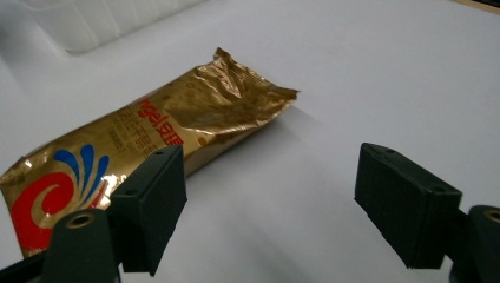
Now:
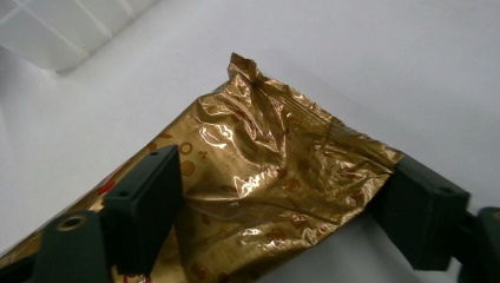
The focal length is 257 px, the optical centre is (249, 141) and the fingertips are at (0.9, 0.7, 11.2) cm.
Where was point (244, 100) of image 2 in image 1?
[224, 70]
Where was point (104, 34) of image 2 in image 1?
[115, 34]
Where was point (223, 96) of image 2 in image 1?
[212, 66]
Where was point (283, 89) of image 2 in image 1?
[244, 69]
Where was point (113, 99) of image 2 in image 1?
[122, 73]
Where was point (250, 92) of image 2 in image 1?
[227, 68]
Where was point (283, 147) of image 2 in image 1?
[243, 96]
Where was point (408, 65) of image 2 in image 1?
[307, 71]
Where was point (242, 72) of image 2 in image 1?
[222, 57]
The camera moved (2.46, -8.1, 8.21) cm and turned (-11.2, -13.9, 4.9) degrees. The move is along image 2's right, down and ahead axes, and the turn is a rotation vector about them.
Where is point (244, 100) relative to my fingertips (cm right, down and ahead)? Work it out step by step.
In image 1: (224, 70)
Lens distortion: small
Without the rotation = (224, 70) rotated by (11.2, 13.9, -4.9) degrees = (279, 11)
Shift in y = 11 - 100 = -89 px
Pixels from centre = 11 - 141 = -130 px
Depth = (focal length * move down - pixels from centre * move ahead) / shift = (257 * (-8.1) - (-130) * 8.21) / (-89) = (-2081.7 - (-1067.3)) / (-89) = -1014.4 / (-89) = 11.4 cm
Right of the camera = (x - centre x) * depth / focal length = (244 - 249) * 11.4 / 257 = -0.2 cm
Down from the camera = (y - centre y) * depth / focal length = (100 - 141) * 11.4 / 257 = -1.8 cm
Offset = (right, down, depth) - fingertips = (-0.2, -1.8, 11.4) - (0.9, 0.7, 11.2) = (-1.1, -2.5, 0.2) cm
Is that point where the fingertips would close? no
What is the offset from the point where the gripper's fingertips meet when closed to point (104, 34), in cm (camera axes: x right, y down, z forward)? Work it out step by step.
In image 1: (115, 34)
Lens distortion: small
Without the rotation = (115, 34) rotated by (11.2, 13.9, -4.9) degrees = (167, -7)
Shift in x = 167 - 104 = 63 px
Pixels from centre = 167 - 249 = -82 px
Depth = (focal length * move right - pixels from centre * move ahead) / shift = (257 * 2.46 - (-82) * 8.21) / 63 = (632.22 - (-673.22)) / 63 = 1305.44 / 63 = 20.7 cm
Right of the camera = (x - centre x) * depth / focal length = (104 - 249) * 20.7 / 257 = -11.7 cm
Down from the camera = (y - centre y) * depth / focal length = (34 - 141) * 20.7 / 257 = -8.6 cm
Offset = (right, down, depth) - fingertips = (-11.7, -8.6, 20.7) - (0.9, 0.7, 11.2) = (-12.6, -9.3, 9.5) cm
Is that point where the fingertips would close? no
